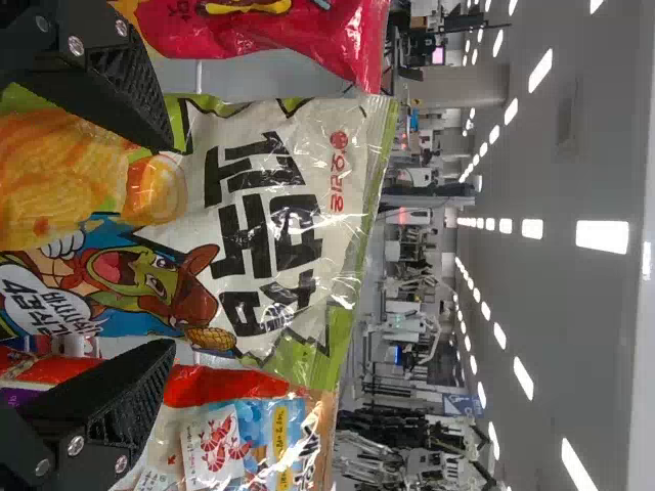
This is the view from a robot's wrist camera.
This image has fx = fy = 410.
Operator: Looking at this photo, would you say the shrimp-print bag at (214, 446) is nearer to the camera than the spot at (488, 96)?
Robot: Yes
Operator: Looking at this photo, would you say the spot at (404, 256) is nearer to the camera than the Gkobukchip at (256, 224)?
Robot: No
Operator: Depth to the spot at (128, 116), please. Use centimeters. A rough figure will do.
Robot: Roughly 13cm
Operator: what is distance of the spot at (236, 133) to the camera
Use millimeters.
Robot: Roughly 207mm
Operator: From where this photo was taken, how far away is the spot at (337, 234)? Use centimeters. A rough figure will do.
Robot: Roughly 21cm
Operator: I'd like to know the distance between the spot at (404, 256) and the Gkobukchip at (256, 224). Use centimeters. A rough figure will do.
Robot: Roughly 643cm
